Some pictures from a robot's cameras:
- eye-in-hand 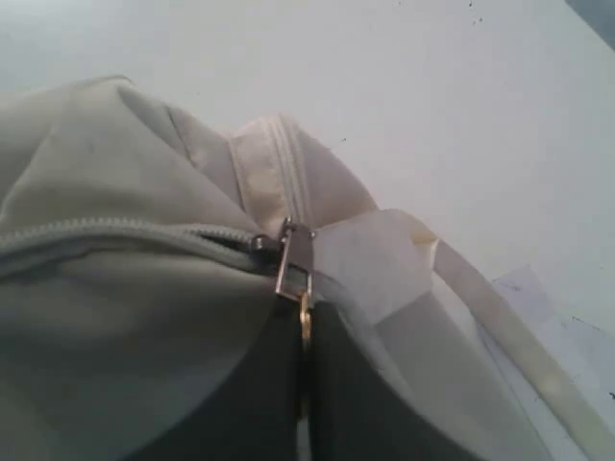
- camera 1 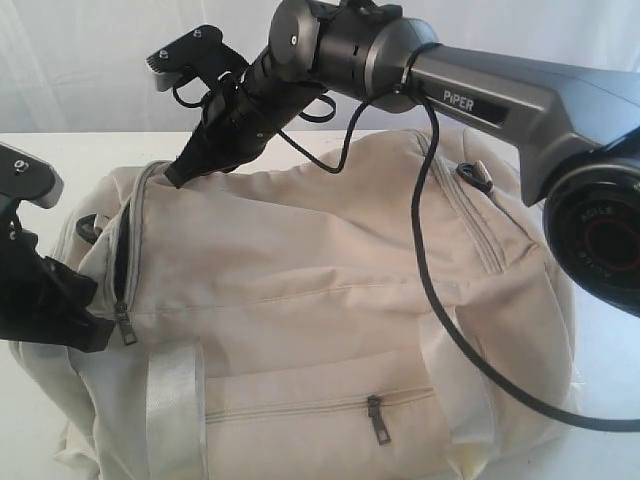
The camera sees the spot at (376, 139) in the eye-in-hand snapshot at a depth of 335mm.
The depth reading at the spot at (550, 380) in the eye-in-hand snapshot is 272mm.
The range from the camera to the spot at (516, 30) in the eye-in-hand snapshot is 385mm.
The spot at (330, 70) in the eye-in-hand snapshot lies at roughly 358mm from the camera.
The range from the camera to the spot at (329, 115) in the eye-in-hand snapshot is 341mm.
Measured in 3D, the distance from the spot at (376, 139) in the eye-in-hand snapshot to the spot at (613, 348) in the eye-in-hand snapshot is 192mm.
